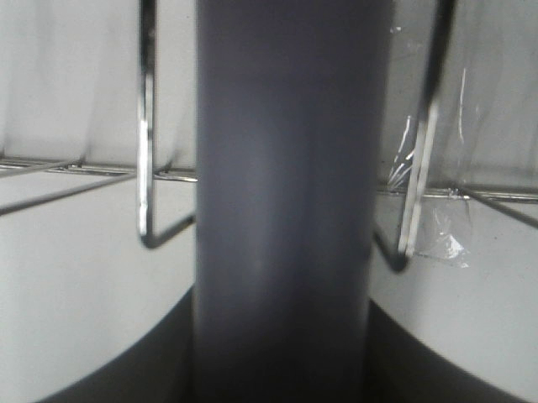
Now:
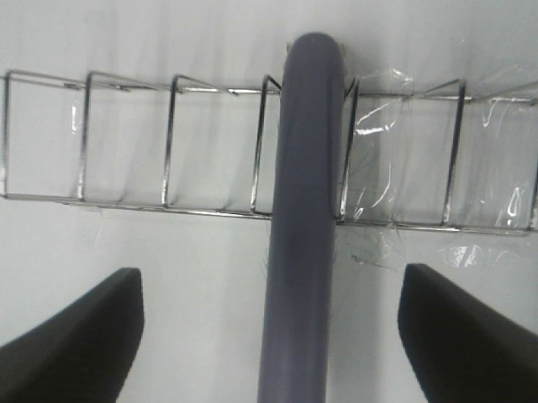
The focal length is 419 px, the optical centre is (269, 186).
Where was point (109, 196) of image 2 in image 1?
out of view
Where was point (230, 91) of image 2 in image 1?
out of view
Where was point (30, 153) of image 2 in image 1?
out of view
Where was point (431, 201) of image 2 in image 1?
[526, 151]
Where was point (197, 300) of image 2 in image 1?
[142, 301]
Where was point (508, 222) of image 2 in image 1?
out of view
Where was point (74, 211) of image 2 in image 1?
out of view
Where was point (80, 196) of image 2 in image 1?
out of view
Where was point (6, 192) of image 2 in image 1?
out of view
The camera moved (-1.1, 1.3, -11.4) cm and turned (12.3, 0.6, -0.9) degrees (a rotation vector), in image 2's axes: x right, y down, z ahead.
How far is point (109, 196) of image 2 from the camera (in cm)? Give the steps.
Match in image 1: out of view, so can't triangulate
Estimated depth ≈ 29.9 cm
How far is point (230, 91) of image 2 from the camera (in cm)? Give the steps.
Match in image 1: out of view, so can't triangulate
Estimated depth ≈ 28.5 cm
